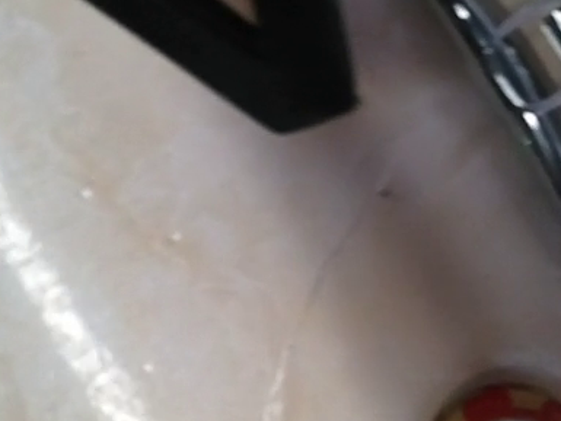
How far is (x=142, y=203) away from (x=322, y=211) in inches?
1.62

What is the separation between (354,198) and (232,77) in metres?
0.06

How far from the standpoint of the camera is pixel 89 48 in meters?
0.17

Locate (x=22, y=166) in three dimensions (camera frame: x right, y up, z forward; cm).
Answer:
(-6.1, 1.0, 17.0)

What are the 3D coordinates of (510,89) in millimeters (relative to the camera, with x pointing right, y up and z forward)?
(48, 25, 151)

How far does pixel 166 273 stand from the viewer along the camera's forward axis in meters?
0.17

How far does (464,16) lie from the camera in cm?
15.3

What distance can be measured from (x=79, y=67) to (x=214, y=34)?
6.4 centimetres

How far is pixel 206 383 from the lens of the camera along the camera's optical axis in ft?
0.56

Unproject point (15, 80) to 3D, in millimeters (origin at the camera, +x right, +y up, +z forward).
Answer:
(-63, 30, 169)

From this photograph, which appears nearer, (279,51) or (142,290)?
(279,51)

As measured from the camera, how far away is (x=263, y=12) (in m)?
0.11

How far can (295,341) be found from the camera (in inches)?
6.60

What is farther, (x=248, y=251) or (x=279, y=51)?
(x=248, y=251)

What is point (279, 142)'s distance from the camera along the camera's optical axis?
0.545ft

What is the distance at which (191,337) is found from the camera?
16.9 cm

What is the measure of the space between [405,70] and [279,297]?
5.9 centimetres

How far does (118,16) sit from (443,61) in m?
0.08

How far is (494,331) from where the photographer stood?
0.17 meters
